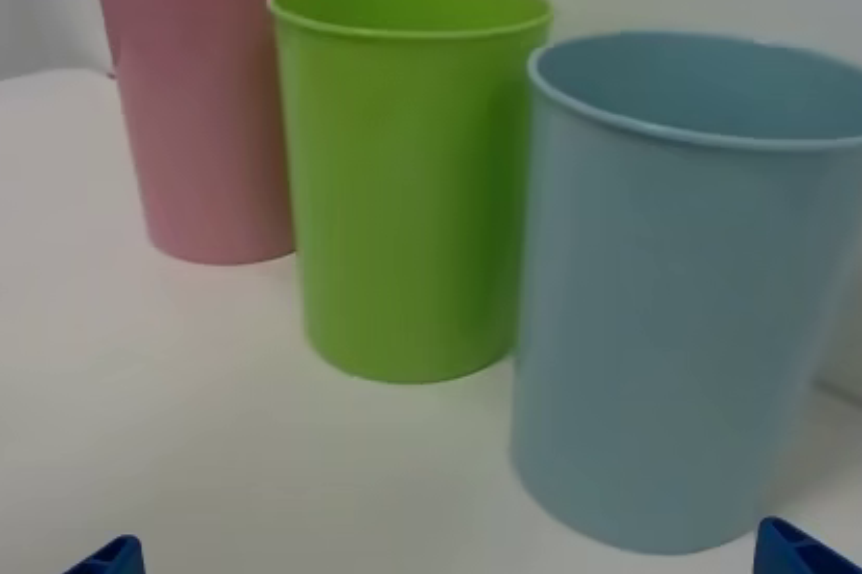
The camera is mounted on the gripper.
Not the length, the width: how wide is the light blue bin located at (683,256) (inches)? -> approx. 5 in
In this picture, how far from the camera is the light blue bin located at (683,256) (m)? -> approx. 0.32 m
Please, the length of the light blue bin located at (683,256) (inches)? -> approx. 10 in
